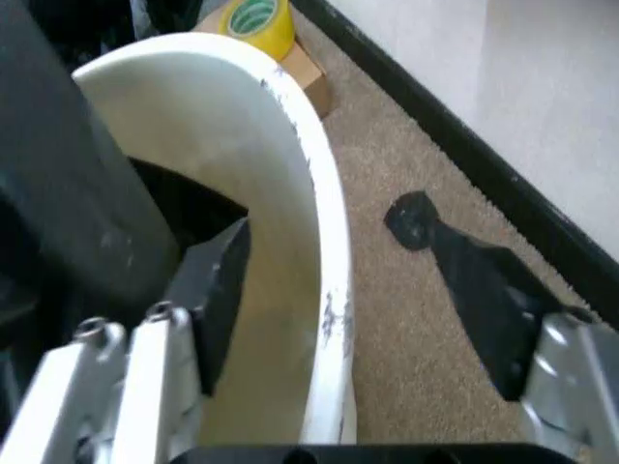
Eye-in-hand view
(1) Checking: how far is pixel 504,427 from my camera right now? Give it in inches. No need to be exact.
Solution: Roughly 12 in.
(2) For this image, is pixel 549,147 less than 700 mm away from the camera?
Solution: Yes
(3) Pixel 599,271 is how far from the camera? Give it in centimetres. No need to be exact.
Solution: It's roughly 29 cm from the lens.
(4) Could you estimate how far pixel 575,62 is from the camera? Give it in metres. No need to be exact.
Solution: 0.24 m from the camera.
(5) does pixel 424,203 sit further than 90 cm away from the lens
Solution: No
